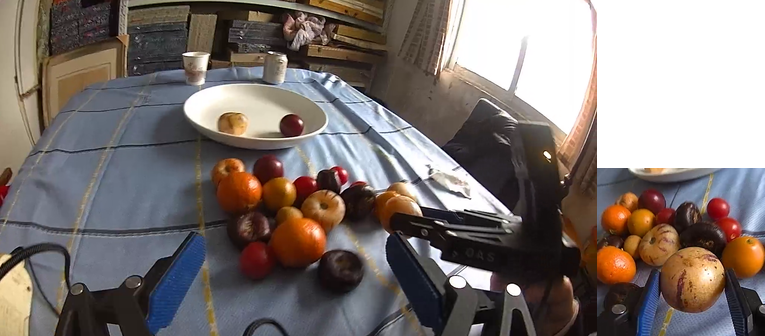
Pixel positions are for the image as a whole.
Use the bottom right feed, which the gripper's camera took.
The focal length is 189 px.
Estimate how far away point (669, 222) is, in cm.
20.9
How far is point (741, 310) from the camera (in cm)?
8.0
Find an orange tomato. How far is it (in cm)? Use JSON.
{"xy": [743, 257], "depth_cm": 14.7}
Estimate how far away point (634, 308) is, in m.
0.080
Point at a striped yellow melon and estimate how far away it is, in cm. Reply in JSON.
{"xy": [692, 280], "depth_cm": 10.7}
